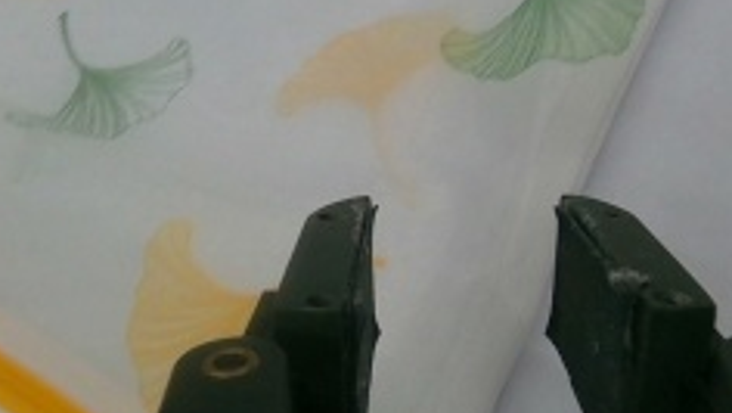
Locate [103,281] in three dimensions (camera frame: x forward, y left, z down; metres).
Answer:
(0.184, 0.069, 0.020)

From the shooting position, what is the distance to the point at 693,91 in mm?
163

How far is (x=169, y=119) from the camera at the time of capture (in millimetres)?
204

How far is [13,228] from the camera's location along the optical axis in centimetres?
20.0

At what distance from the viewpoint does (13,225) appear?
0.200 m

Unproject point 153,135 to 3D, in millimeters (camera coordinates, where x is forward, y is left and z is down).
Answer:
(203, 61, -21)

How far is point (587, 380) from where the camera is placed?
0.281 feet

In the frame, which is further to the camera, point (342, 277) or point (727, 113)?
point (727, 113)

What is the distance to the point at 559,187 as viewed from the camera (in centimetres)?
16.2

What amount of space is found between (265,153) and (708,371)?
0.140 meters

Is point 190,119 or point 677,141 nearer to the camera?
point 677,141

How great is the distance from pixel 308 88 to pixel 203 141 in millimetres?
33

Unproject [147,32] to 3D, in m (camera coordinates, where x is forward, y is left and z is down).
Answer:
(0.223, 0.069, -0.055)

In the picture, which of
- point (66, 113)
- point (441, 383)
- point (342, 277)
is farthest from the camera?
point (66, 113)

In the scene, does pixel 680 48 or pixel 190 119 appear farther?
pixel 190 119

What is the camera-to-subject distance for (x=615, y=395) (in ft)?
0.247

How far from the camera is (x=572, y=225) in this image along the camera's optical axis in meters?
0.091

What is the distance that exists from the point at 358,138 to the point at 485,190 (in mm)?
39

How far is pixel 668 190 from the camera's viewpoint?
15.4cm

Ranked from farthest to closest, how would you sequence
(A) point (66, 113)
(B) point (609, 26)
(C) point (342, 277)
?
1. (A) point (66, 113)
2. (B) point (609, 26)
3. (C) point (342, 277)

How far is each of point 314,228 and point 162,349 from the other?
3.65 inches

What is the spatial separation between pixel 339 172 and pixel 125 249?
0.061 m

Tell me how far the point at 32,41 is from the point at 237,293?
0.410ft
